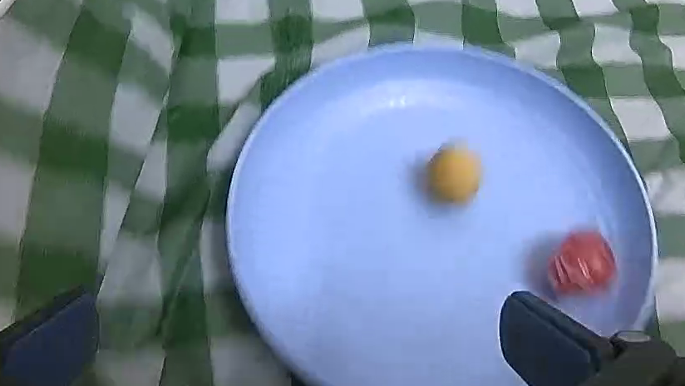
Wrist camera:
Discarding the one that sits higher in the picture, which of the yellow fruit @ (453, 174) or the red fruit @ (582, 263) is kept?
the red fruit
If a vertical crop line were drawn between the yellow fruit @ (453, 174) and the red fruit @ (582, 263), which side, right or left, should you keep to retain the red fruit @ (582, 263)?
right
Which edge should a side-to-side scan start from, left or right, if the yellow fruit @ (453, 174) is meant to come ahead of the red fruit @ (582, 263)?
left
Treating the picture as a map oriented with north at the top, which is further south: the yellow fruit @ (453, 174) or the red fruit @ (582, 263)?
the red fruit
